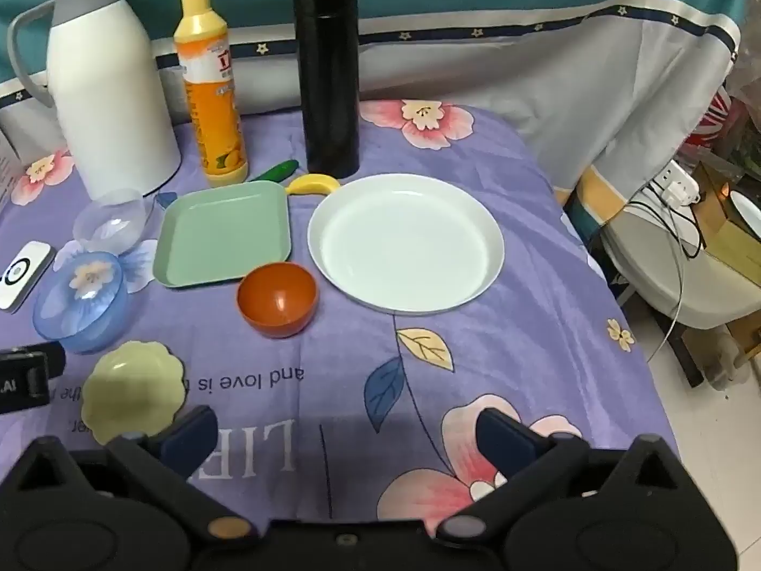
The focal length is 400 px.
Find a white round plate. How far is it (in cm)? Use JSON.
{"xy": [403, 243], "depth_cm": 38.7}
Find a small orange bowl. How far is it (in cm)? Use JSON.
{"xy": [277, 296], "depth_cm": 33.6}
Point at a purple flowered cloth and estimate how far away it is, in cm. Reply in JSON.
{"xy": [349, 418], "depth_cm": 28.2}
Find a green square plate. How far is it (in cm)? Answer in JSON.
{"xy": [217, 233], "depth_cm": 40.0}
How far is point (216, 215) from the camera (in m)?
0.418
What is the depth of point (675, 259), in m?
0.441
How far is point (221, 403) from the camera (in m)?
0.290
